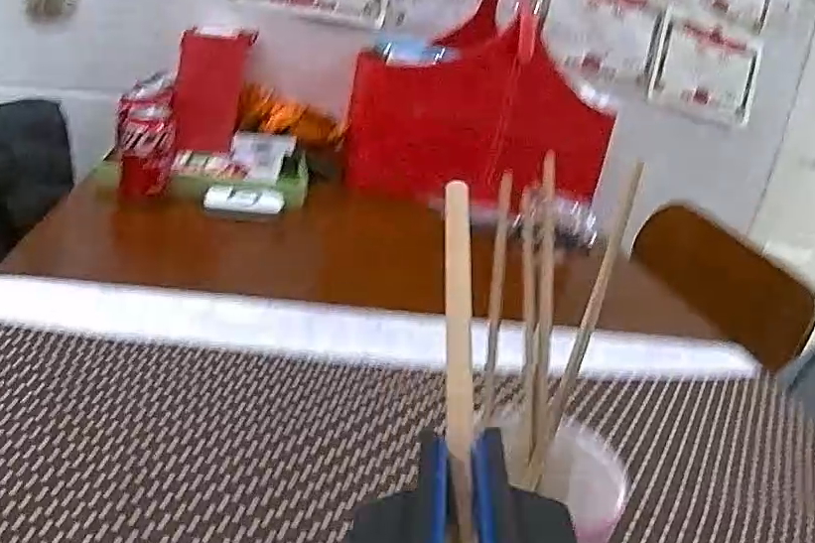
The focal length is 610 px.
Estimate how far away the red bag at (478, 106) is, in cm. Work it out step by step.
True span: about 37.5 cm
Endpoints: (347, 109), (591, 104)
Span in the image = sqrt((591 - 347)^2 + (109 - 104)^2) = 244 px
Depth = focal length * true span / span in the image = 610 * 37.5 / 244 = 93.8 cm
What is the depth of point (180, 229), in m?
0.634
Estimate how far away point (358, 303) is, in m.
0.581
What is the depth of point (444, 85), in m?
0.846
